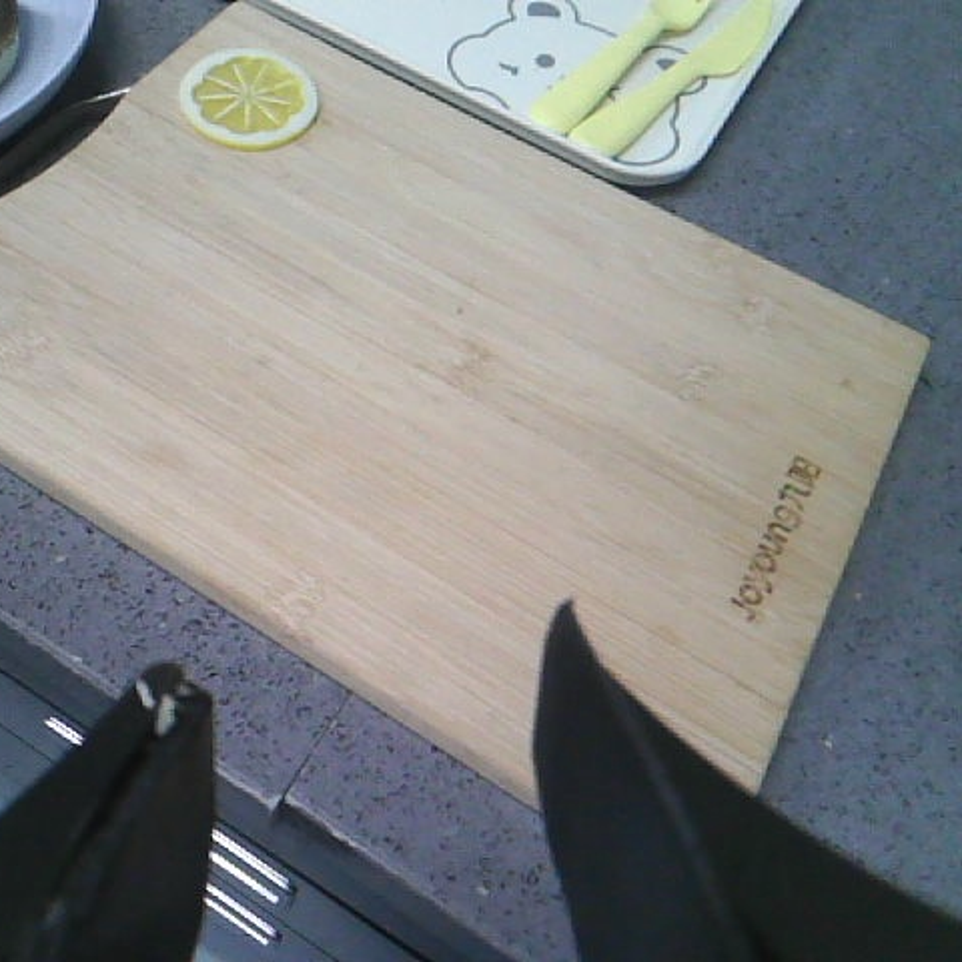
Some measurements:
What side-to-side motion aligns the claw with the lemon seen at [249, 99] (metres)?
That's 0.047 metres left.
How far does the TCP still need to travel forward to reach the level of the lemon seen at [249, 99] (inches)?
Approximately 13.4 inches.
